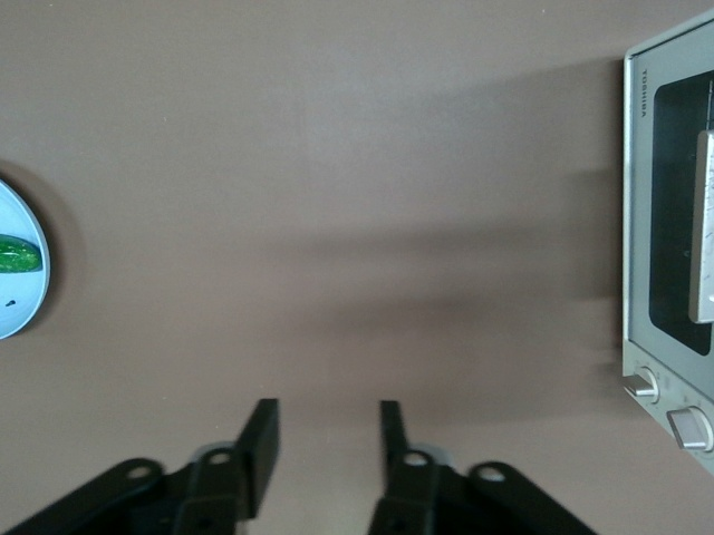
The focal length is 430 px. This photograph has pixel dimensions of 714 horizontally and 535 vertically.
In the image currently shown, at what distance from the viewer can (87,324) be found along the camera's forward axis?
53.7 cm

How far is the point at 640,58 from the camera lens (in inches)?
15.77

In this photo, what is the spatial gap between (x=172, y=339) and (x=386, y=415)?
18.09 inches

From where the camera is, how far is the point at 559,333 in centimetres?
50.8

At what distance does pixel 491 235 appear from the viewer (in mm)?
486

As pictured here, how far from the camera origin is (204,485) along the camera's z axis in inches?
3.74

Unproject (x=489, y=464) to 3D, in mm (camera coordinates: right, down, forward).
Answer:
(31, 48, 105)

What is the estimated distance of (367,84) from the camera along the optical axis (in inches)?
17.96

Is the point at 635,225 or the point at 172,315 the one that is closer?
the point at 635,225

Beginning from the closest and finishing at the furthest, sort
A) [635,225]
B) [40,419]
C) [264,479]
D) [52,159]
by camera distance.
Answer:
[264,479] → [635,225] → [52,159] → [40,419]

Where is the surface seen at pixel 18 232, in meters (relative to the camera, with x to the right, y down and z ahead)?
(-0.408, -0.042, 0.505)

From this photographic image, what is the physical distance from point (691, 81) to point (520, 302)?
26.1cm

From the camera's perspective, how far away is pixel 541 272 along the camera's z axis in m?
0.492

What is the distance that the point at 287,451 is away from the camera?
0.563 m

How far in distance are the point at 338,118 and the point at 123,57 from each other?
243mm

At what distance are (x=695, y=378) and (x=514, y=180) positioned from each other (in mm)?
249

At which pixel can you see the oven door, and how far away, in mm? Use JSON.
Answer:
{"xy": [638, 223], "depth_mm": 433}

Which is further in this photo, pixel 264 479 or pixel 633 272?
pixel 633 272
